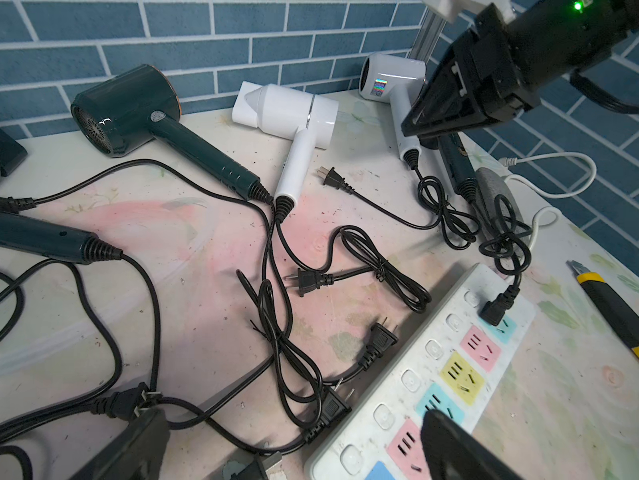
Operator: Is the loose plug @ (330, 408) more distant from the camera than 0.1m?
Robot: yes
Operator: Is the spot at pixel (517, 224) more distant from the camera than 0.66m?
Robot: no
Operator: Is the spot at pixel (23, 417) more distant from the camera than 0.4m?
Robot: no
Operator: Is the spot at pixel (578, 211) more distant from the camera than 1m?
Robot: no
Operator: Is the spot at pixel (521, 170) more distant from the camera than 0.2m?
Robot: yes
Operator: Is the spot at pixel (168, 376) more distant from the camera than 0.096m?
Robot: yes
